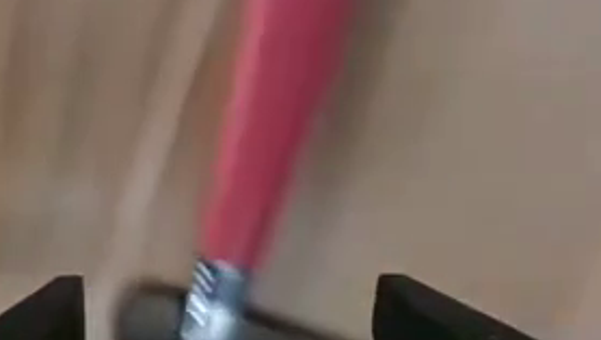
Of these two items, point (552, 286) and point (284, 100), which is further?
point (552, 286)

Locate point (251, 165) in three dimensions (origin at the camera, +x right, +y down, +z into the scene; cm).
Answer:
(-1.0, -0.1, 13.2)

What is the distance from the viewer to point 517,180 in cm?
15.1

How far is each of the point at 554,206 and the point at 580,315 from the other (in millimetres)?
28

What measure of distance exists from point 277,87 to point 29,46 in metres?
0.046

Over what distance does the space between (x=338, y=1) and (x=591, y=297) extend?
89mm

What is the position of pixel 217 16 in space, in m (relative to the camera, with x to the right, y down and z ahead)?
(-0.016, -0.028, 0.128)

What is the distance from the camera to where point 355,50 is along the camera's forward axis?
13.6cm

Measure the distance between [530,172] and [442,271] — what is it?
0.027 meters

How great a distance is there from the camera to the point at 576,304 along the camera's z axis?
0.539ft

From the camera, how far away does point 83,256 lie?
5.51 inches

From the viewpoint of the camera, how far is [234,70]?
131 mm

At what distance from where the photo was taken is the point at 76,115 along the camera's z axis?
0.425 ft

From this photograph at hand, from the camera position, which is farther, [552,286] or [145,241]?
[552,286]

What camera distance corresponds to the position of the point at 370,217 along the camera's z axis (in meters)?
0.148

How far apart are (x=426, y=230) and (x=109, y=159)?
6.7 cm

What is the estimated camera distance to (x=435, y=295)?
4.06 inches

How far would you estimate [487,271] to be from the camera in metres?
0.158

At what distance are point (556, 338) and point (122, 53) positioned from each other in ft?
0.375

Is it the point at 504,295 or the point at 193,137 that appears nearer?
the point at 193,137

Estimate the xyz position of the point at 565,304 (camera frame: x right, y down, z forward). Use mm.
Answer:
(57, 29, 164)
